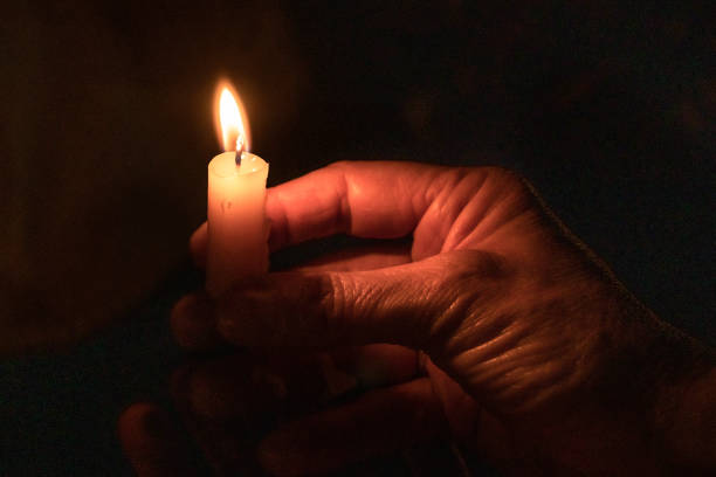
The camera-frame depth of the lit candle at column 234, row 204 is three hundred twenty millimetres.
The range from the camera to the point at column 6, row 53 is four hundred sixteen millimetres.
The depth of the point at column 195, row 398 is three hundred eighty-nine millimetres.
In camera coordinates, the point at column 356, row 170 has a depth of four hundred twenty-one millimetres.
